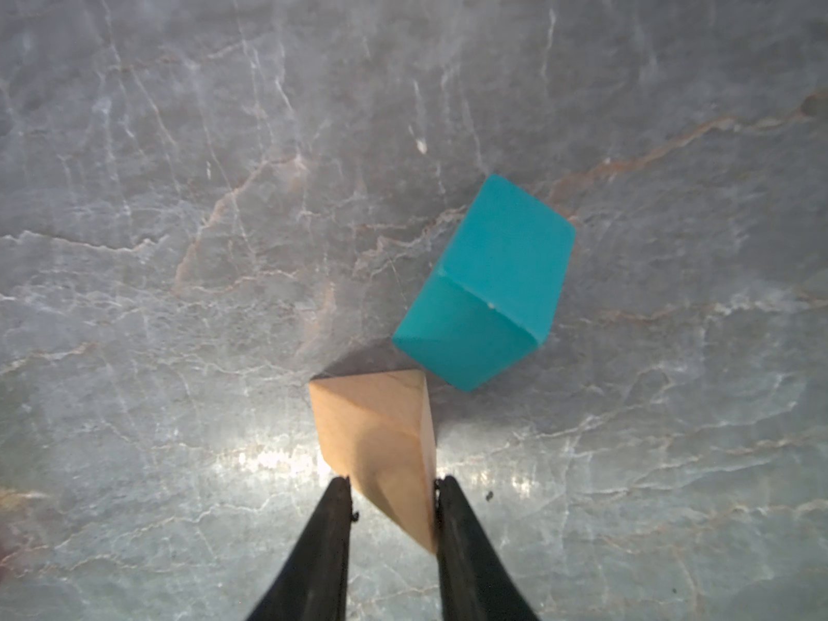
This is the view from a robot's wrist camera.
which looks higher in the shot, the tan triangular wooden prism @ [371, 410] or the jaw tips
the tan triangular wooden prism @ [371, 410]
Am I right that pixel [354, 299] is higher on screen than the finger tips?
yes
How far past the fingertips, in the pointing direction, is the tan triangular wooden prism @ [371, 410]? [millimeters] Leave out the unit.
16
